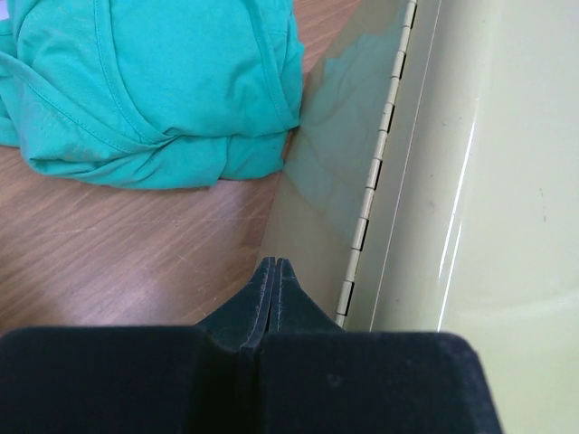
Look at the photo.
Q1. The spot at pixel [555, 409] is how far from the camera?
A1. about 13.1 cm

Q2. what depth is the spot at pixel [72, 247] at
A2. about 25.7 cm

Q3. Is the spot at pixel [393, 100] nearer than 20 cm to the camera or not? Write 1 for yes and 0 for no.
A3. 1

Q4. How distant is the spot at pixel [555, 409] from the spot at pixel [72, 247]?
A4. about 29.2 cm

Q5. Give the depth of the spot at pixel [387, 155] relative to the camera.
A5. about 14.1 cm

Q6. How far does the spot at pixel [146, 313] lie from the point of view of this shot?
A6. about 26.9 cm

Q7. What's the z-distance of the spot at pixel [432, 91] from the camera?
A7. about 12.9 cm

